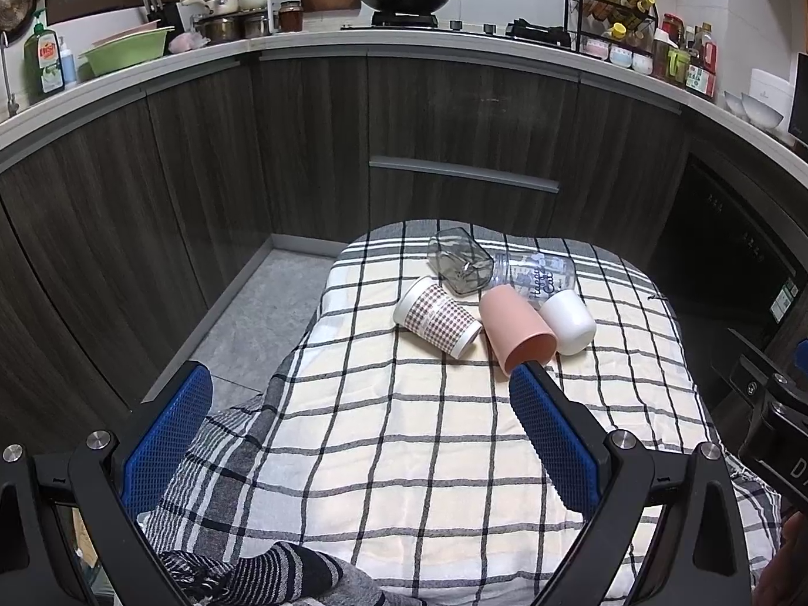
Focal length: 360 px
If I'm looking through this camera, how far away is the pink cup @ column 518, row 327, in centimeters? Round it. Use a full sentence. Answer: The pink cup @ column 518, row 327 has a depth from the camera of 37 centimeters.
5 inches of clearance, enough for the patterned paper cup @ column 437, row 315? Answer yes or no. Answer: yes
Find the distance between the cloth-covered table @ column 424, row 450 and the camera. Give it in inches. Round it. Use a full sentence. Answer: The cloth-covered table @ column 424, row 450 is at a depth of 13 inches.
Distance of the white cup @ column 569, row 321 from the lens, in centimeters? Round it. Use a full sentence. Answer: In camera coordinates, the white cup @ column 569, row 321 has a depth of 38 centimeters.
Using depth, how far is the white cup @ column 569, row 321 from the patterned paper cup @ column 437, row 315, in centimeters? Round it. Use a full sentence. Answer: The estimated distance from the patterned paper cup @ column 437, row 315 to the white cup @ column 569, row 321 is 17 centimeters.
